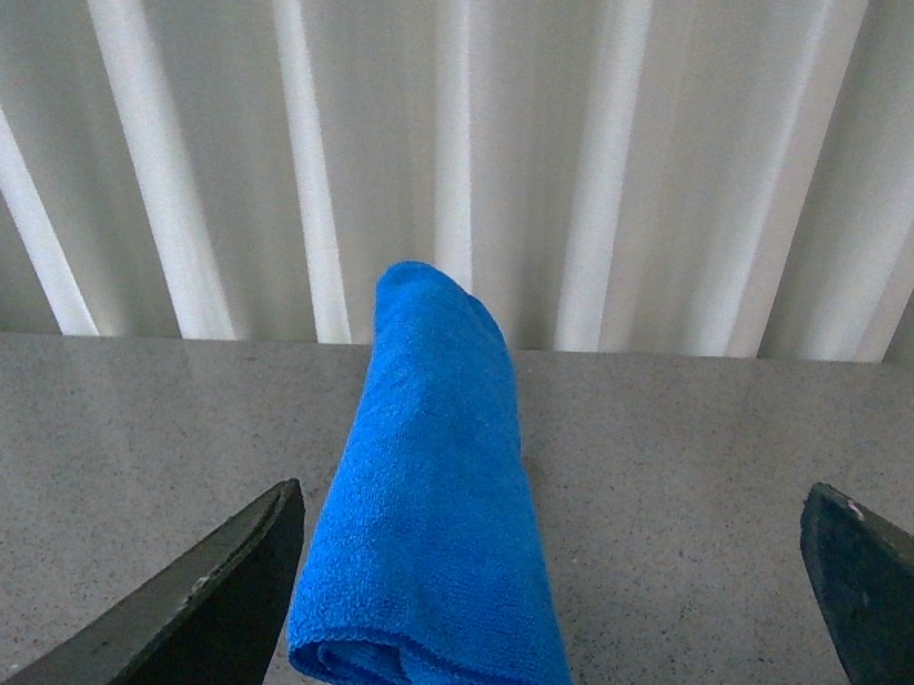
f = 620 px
How far laterally do the gripper fingers have to travel to be aligned with the blue towel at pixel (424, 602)?
=> 3 cm to the left.
In the image seen by the wrist camera, must the arm shift upward or downward to aim at the blue towel?
=> Down.
How far does the arm still need to advance before the fingertips are even with the blue towel?
=> 8 cm.
